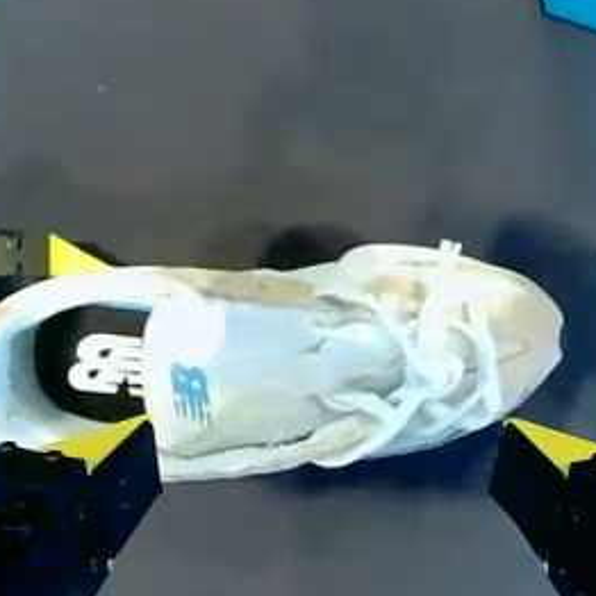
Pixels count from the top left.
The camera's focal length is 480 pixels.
> Give the depth of the insole at (87, 346) relative to the camera. Tell me briefly.
Somewhere near 203 millimetres.
> What is the longest dimension of the white tongue at (235, 374)? Answer in a sentence.
It's 95 millimetres long.
> Where along the depth axis is the white tongue at (235, 374), counting from the camera? Answer in a sentence.
I'd say 166 millimetres.
